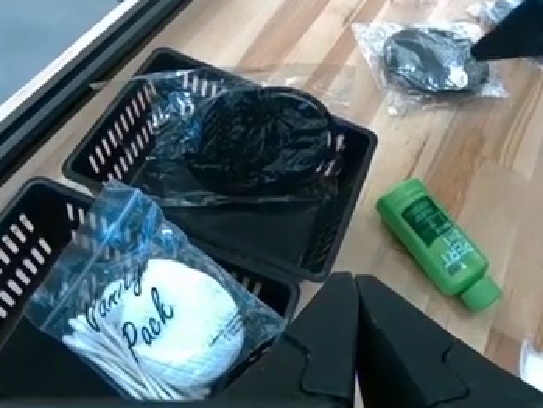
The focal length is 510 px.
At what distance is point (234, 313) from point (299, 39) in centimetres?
27.7

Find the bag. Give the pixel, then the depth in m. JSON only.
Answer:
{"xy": [427, 58], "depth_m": 0.440}

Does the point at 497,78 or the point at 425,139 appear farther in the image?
the point at 497,78

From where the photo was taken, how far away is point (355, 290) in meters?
0.093

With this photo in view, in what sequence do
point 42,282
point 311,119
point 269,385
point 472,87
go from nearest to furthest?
point 269,385 < point 42,282 < point 311,119 < point 472,87

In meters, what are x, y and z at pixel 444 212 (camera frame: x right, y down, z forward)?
(0.117, 0.006, 0.334)

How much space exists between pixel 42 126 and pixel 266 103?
0.507ft

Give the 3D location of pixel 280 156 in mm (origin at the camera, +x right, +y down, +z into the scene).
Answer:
(6, -30, 319)

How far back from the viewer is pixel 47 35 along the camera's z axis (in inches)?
63.51

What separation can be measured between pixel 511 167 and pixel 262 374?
387 mm

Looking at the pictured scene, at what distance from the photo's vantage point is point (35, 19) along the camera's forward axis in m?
1.643

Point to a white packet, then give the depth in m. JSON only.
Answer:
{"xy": [154, 323], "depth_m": 0.253}

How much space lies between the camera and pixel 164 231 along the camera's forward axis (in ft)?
0.858

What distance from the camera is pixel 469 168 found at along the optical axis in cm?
38.8

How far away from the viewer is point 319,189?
33.8 cm

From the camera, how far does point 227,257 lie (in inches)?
10.39

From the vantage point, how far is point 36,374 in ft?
0.883

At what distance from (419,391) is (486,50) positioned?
14.16 inches

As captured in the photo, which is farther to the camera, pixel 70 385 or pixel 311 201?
pixel 311 201
